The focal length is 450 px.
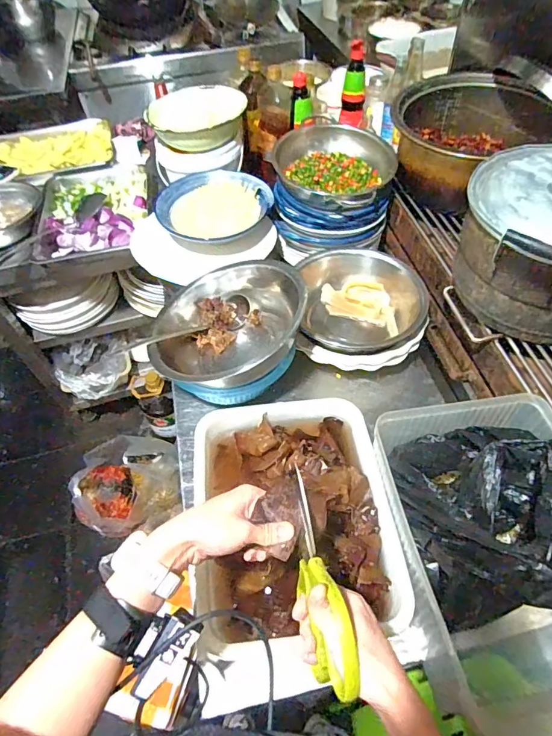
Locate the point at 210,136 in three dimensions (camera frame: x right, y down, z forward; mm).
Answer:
(-147, -516, 1002)

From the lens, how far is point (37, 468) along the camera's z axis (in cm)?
171.7

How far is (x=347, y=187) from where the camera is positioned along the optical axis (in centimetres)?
98.6

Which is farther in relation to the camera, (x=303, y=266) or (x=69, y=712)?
(x=303, y=266)

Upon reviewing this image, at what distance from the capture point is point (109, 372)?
1.498 m

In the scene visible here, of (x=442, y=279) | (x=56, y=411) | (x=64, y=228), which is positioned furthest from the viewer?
(x=56, y=411)

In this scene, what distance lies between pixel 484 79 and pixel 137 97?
160.9 cm

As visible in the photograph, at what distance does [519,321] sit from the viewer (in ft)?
2.281

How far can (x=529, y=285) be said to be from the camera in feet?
2.120

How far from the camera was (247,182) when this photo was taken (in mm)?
995

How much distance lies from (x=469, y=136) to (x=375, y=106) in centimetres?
30.5

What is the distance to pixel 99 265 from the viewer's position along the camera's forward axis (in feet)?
4.203

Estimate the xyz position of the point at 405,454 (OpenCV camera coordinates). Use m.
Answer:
(0.171, 0.114, 0.594)

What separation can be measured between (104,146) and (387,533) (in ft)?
4.602

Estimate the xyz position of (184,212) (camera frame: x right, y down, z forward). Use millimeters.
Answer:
(-198, -337, 974)

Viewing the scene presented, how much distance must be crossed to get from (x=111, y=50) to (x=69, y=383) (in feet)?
5.056

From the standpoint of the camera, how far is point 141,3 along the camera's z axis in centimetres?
192.1

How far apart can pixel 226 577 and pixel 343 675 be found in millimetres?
244

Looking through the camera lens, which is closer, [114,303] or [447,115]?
[447,115]

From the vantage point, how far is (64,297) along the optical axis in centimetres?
131.9

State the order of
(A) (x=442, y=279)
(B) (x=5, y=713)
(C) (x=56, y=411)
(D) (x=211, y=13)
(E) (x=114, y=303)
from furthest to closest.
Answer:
1. (D) (x=211, y=13)
2. (C) (x=56, y=411)
3. (E) (x=114, y=303)
4. (A) (x=442, y=279)
5. (B) (x=5, y=713)

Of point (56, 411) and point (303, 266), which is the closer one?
point (303, 266)

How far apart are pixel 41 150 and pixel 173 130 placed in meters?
0.685
